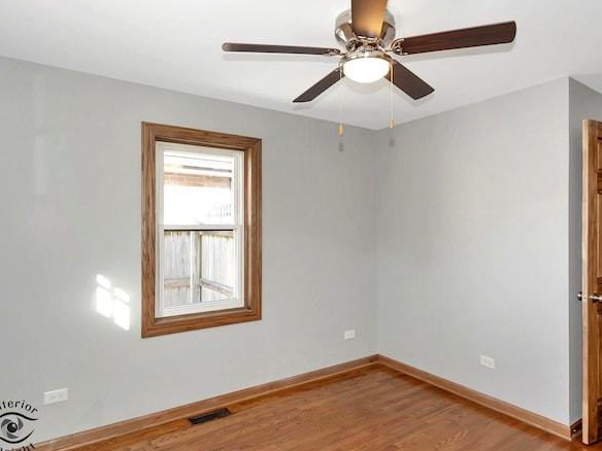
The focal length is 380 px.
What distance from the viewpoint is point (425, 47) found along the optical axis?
170cm

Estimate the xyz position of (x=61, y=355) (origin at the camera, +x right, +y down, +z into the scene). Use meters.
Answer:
(-1.66, 0.90, 2.64)

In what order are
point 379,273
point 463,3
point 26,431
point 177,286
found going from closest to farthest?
point 463,3
point 26,431
point 177,286
point 379,273

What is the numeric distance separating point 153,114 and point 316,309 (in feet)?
7.75

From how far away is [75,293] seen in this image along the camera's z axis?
2.70 m

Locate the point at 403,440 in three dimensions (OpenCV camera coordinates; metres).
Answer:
(0.74, 1.55, 2.78)

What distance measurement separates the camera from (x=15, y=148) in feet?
8.24

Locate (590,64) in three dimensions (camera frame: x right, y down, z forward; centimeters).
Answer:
(194, -108, 260)

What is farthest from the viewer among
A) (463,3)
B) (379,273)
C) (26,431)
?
(379,273)

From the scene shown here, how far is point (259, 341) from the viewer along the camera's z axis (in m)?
3.54

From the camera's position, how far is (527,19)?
2029 millimetres

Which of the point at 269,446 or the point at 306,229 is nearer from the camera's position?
the point at 269,446

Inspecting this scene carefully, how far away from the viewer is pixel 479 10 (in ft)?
6.40

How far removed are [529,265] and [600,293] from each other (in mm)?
473

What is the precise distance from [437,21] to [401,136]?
210 centimetres

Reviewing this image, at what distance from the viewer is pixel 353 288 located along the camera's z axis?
13.8ft

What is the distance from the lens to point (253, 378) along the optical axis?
349 centimetres

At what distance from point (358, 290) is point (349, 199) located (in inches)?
39.9

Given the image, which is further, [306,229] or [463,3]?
[306,229]

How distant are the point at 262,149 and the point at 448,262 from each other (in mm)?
2055

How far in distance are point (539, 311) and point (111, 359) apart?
3.25 metres

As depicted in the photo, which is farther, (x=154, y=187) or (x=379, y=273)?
(x=379, y=273)

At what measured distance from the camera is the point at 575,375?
286 cm
